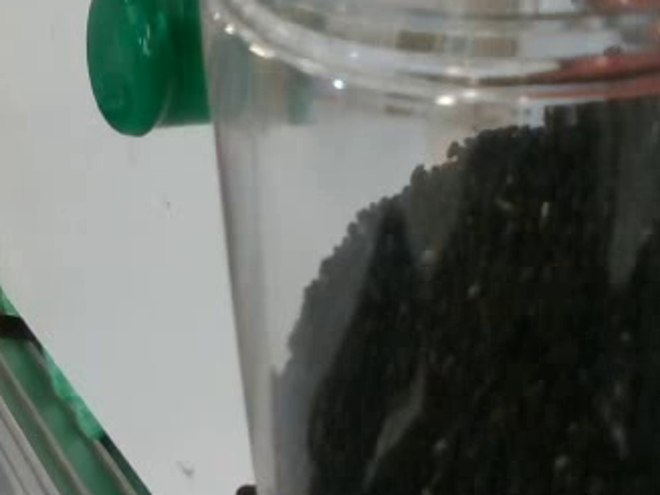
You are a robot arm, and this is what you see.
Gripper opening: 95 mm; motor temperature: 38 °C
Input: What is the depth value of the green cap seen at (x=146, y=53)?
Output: 0.270 m
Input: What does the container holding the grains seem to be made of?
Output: Clear plastic, by the look of it.
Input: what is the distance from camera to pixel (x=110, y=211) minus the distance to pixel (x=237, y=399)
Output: 0.094 m
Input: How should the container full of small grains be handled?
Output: Grip it gently around its sides and keep it upright so the grains don't spill.
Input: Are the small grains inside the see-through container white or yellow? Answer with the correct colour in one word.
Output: Black.
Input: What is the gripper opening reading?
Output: The gripper opening reads 95 mm.
